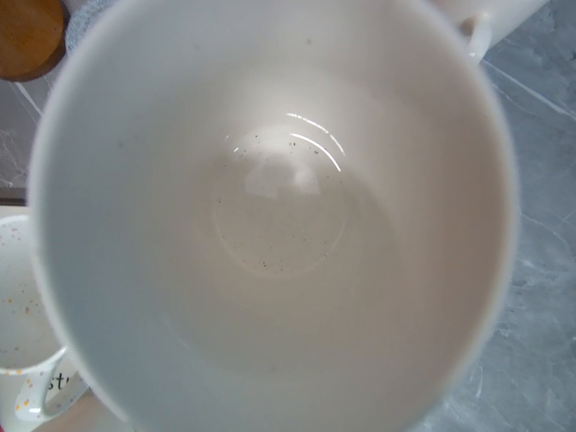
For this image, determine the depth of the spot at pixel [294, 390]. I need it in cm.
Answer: 6.8 centimeters
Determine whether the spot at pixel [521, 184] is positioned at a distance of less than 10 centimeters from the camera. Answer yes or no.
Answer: no
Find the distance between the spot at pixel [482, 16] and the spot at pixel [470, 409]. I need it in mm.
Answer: 309 millimeters
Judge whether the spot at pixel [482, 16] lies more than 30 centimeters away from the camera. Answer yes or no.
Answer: no
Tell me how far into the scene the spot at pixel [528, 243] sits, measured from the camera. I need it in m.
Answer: 0.255 meters
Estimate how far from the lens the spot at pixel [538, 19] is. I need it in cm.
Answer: 27.4 centimeters
